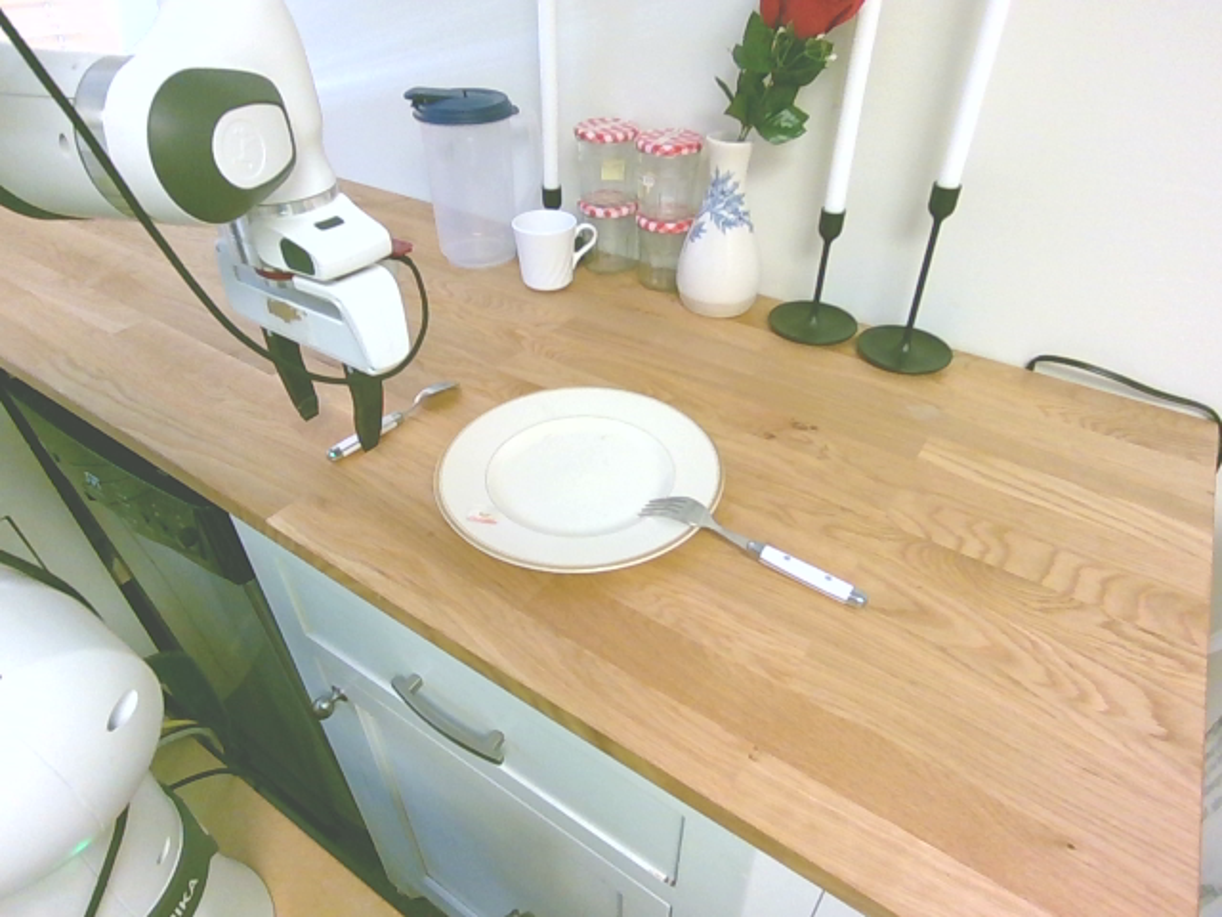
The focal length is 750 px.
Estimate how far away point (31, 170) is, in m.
0.435
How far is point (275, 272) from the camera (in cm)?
56.7
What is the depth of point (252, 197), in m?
0.460
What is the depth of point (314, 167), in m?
0.537
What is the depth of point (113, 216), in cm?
46.5
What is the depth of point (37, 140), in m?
0.424
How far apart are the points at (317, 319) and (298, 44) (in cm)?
18.9
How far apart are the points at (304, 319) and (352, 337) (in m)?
0.060
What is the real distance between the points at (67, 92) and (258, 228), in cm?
13.1
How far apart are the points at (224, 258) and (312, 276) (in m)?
0.139
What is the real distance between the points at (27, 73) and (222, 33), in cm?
10.7
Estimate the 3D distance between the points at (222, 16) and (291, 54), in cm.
4.9
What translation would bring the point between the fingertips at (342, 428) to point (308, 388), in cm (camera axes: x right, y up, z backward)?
-3.3, 3.7, -0.3
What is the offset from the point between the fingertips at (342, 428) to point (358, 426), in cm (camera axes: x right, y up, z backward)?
2.9, 0.0, 4.3
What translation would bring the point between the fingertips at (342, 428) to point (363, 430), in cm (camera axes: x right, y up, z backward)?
3.4, -0.3, 4.5
